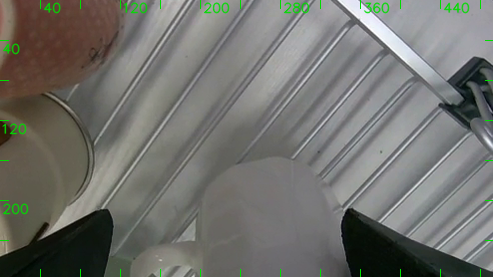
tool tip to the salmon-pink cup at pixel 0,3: 4 inches
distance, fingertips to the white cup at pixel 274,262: 1 inch
